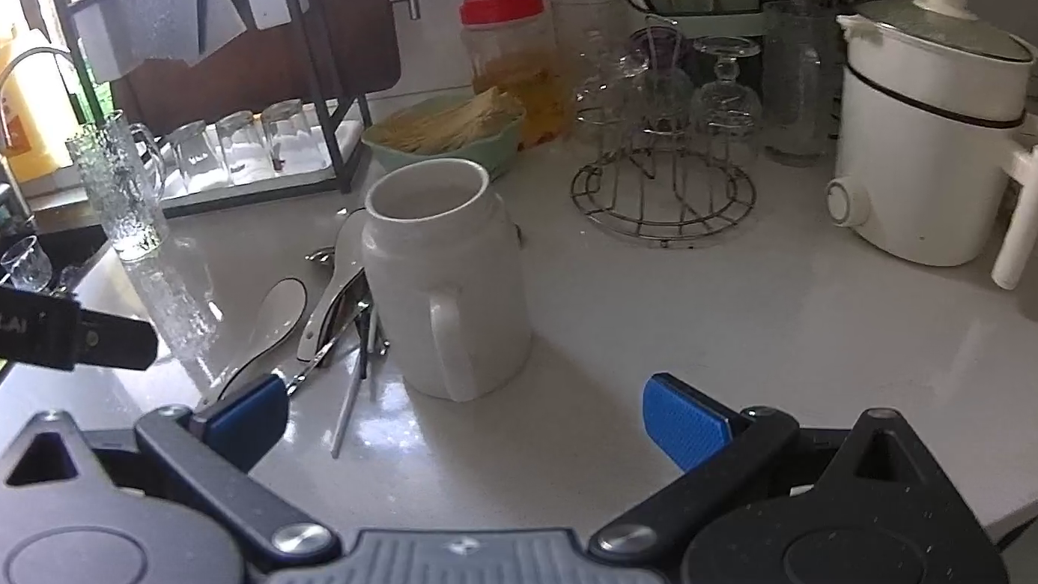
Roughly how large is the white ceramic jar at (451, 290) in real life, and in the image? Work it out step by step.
Real size ≈ 14.1 cm
Endpoints: (415, 164), (481, 395)
Apparent size = sqrt((481 - 415)^2 + (395 - 164)^2) = 240 px
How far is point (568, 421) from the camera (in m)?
0.300
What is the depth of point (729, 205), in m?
0.432
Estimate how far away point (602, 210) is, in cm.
46.4
